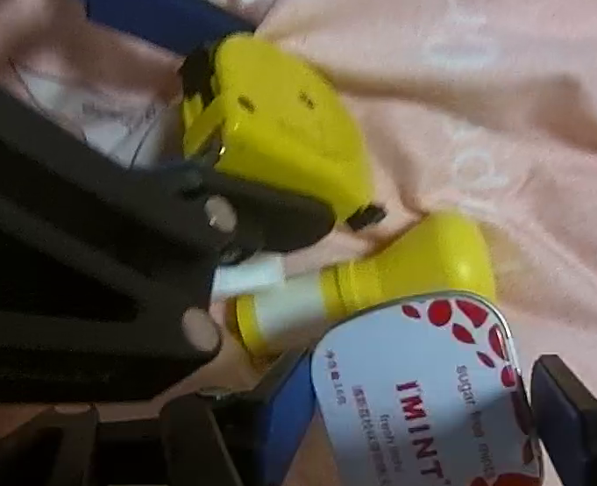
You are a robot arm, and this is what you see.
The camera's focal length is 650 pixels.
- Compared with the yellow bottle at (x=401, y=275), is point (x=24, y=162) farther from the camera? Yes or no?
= No.
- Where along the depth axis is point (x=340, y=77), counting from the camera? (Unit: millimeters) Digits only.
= 211
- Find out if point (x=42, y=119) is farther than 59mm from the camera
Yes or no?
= Yes.
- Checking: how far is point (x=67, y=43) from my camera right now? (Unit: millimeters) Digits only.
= 193
